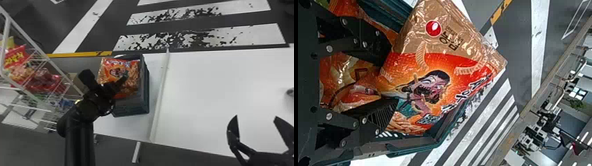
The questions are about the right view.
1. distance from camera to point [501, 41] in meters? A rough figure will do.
2.1
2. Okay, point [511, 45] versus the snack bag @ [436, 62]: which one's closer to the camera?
snack bag @ [436, 62]
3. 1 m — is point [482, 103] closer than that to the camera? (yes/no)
no
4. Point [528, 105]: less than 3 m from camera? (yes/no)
no
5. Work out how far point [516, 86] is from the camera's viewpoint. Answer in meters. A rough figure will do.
3.6
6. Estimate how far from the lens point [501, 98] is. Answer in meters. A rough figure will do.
3.3
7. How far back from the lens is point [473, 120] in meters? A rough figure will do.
2.8
